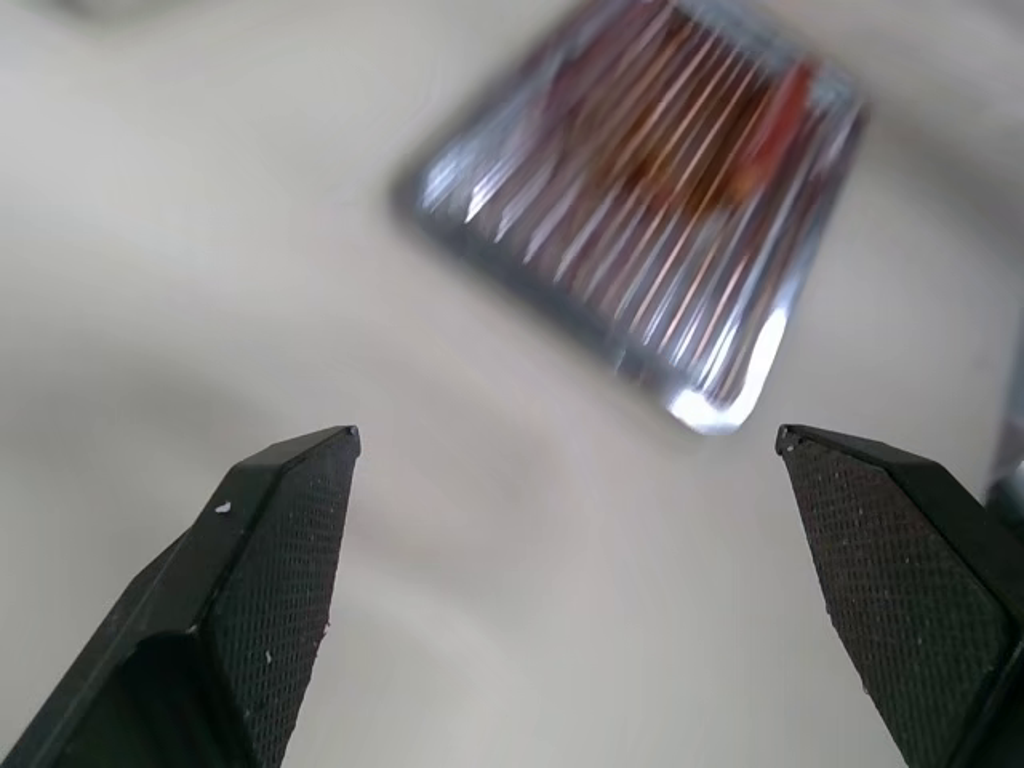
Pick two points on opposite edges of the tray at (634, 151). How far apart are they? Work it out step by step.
True size ≈ 14.3 cm
Endpoints: (518, 65), (804, 278)
Size in pixels = √((804 - 518)² + (278 - 65)²) = 357 px
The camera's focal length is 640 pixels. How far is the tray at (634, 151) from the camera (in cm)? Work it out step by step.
Distance = focal length × true size / size in pixels = 640 × 14.3 / 357 = 25.6 cm
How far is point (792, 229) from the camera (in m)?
0.264
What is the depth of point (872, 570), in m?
0.077
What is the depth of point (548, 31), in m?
0.264
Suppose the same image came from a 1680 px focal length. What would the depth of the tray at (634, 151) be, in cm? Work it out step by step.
Distance = focal length × true size / size in pixels = 1680 × 14.3 / 357 = 67.3 cm
